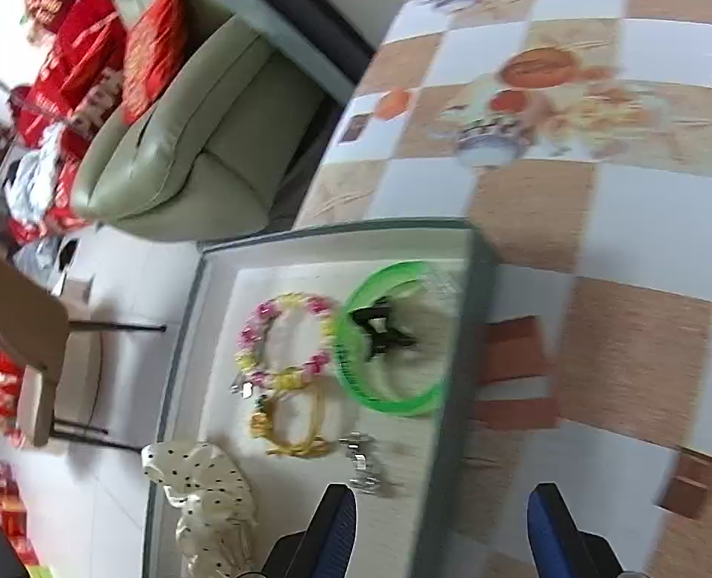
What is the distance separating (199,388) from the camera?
31.4 centimetres

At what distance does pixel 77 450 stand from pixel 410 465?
234.1 centimetres

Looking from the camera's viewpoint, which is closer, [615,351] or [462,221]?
[615,351]

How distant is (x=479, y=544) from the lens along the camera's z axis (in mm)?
170

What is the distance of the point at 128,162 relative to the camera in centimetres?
102.7

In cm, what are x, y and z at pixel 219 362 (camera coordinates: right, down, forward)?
(-10.0, 4.9, 31.9)

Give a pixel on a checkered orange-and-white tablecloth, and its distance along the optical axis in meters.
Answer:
(676, 246), 0.164 meters

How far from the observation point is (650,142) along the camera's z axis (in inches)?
7.41

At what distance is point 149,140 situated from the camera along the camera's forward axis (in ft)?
2.85

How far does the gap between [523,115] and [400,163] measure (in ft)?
0.27

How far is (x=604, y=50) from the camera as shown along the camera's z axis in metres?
0.22

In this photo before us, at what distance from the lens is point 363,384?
0.23 meters

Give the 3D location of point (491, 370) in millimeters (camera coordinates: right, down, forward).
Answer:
(61, 36, 198)

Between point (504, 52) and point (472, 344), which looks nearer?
point (472, 344)

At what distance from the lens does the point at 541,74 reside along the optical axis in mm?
244

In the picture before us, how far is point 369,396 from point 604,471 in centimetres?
11.5

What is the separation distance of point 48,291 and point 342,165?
1.48m

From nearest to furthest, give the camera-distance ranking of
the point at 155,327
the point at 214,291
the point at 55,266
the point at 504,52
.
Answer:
the point at 504,52
the point at 214,291
the point at 155,327
the point at 55,266
